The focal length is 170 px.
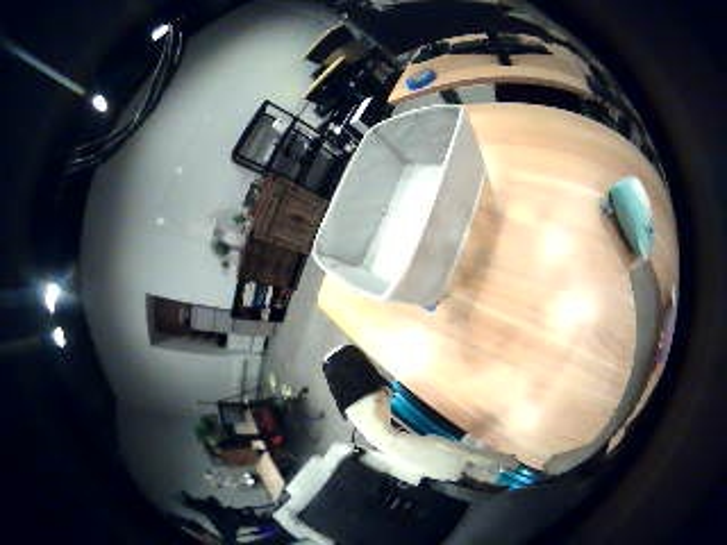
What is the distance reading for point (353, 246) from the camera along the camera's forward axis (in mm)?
418

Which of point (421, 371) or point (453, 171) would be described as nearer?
point (453, 171)

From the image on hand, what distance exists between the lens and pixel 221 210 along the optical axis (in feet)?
5.54

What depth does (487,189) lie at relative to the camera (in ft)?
0.90

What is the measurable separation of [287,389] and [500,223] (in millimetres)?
2878

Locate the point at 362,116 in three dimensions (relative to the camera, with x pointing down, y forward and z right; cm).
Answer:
(-174.2, 156.4, 1.4)

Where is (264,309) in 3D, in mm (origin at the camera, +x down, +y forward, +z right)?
(632, 2334, -1450)

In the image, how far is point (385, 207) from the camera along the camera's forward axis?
17.21 inches

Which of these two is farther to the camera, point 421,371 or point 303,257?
point 303,257

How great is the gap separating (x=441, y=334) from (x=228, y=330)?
3021mm

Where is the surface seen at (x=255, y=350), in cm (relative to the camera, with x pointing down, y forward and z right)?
(155.0, 269.0, -197.0)

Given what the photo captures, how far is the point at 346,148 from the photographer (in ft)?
7.34

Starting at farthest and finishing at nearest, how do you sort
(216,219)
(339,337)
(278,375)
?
(278,375)
(216,219)
(339,337)

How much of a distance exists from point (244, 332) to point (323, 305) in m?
2.67

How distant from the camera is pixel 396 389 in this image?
0.38 m

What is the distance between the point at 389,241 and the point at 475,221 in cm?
19.8

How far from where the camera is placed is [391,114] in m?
1.84

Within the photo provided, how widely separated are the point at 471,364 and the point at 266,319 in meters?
2.70

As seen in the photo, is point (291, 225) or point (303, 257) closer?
point (291, 225)

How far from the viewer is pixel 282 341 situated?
239.6cm

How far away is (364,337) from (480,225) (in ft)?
1.17

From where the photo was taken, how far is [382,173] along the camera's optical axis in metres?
0.40

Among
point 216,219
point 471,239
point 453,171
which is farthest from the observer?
point 216,219
